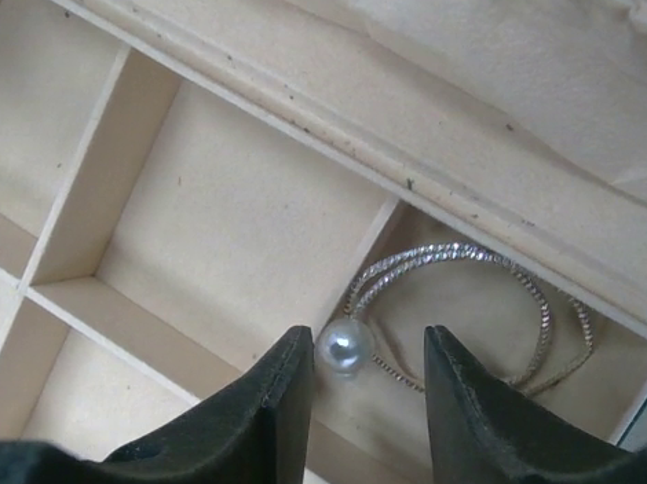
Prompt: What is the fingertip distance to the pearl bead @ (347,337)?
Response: I'd put it at 7 mm.

